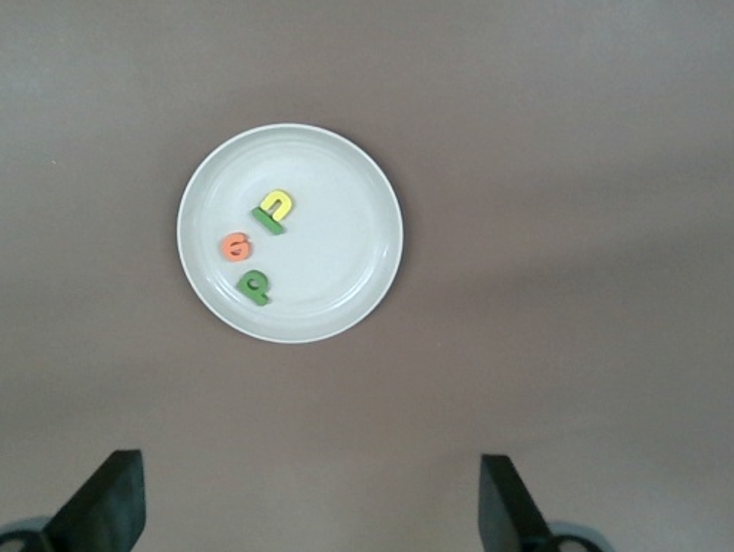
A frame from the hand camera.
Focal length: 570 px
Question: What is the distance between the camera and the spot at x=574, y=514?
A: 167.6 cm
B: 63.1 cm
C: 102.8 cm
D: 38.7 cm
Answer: B

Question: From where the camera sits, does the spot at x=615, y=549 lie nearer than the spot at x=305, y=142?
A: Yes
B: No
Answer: B

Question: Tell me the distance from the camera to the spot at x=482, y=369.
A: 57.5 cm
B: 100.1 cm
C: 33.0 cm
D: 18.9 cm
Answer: A

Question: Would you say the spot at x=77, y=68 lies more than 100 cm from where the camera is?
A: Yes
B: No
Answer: B

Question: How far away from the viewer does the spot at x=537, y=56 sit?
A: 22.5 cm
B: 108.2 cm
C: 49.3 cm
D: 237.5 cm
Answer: C

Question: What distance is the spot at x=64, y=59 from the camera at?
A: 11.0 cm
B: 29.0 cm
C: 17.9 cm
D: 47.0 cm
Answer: D

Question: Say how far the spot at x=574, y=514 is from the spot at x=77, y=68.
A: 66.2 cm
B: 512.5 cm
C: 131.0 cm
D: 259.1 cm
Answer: A

